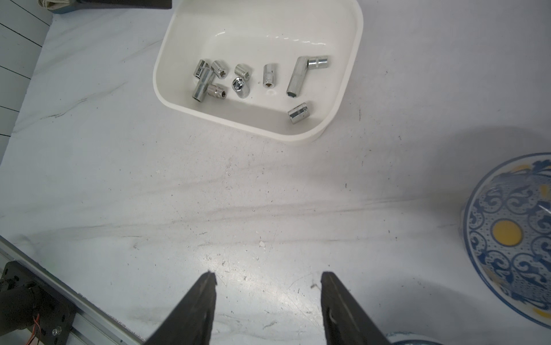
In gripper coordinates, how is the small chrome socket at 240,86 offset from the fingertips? 4.4cm to the left, 6.7cm up and 23.8cm forward
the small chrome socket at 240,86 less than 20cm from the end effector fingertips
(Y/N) N
